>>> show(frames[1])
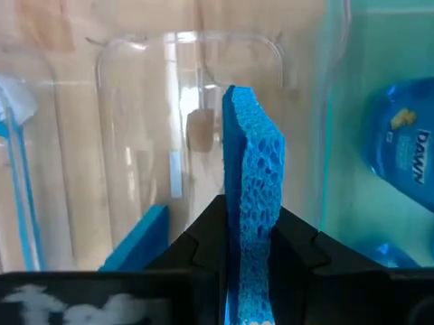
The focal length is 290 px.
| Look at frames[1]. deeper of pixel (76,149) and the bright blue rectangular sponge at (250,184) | pixel (76,149) |
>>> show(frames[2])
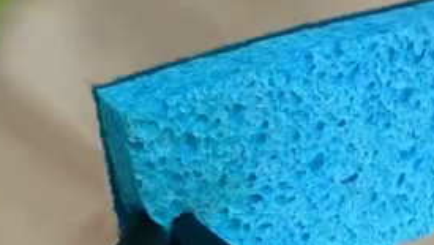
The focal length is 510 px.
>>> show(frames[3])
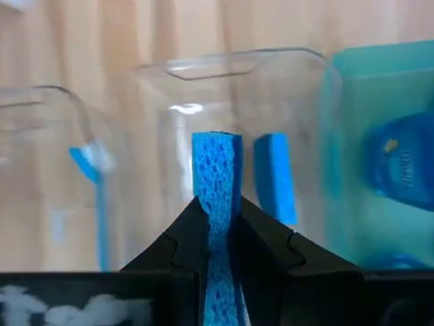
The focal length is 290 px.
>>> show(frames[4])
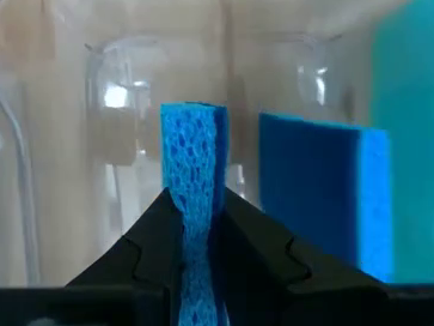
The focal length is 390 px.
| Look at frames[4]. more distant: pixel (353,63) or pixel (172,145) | pixel (353,63) |
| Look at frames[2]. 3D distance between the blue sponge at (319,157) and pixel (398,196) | 3 centimetres |
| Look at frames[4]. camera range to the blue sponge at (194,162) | 9 centimetres |
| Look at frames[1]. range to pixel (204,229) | 8 centimetres |
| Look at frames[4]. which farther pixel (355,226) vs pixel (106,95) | pixel (106,95) |
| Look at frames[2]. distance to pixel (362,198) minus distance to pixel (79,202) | -10 centimetres |
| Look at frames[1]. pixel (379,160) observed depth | 20 centimetres |
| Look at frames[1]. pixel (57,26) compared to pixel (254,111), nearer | pixel (254,111) |
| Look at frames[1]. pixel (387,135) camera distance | 18 centimetres |
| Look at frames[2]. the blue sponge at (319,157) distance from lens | 13 centimetres |
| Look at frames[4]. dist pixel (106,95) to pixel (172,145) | 15 centimetres |
